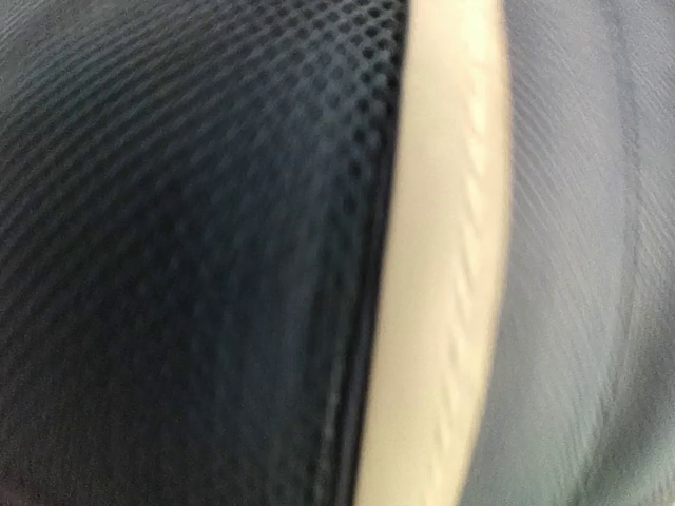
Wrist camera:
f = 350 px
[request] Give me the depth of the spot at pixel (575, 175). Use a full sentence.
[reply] From the viewpoint of this photo, the spot at pixel (575, 175) is 5.5 cm away.
